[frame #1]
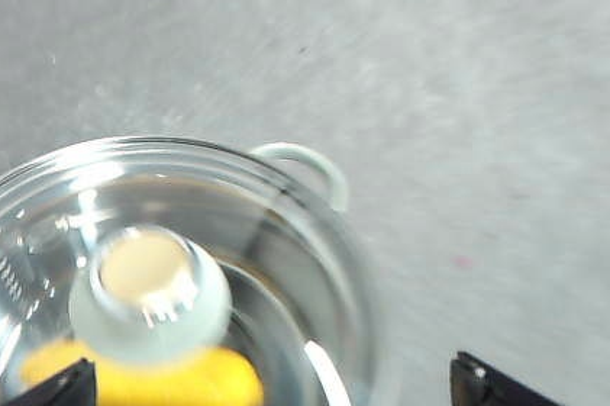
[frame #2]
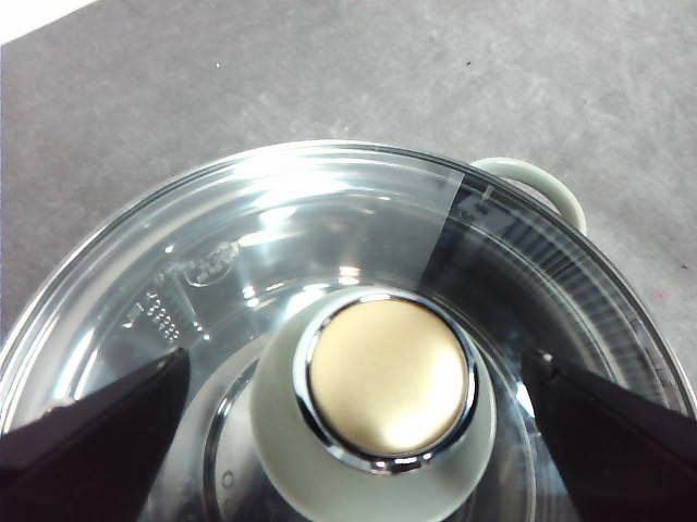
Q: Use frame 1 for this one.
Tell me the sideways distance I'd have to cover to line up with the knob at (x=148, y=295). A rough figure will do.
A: 5 centimeters left.
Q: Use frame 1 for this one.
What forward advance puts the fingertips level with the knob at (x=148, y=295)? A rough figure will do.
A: 13 centimeters.
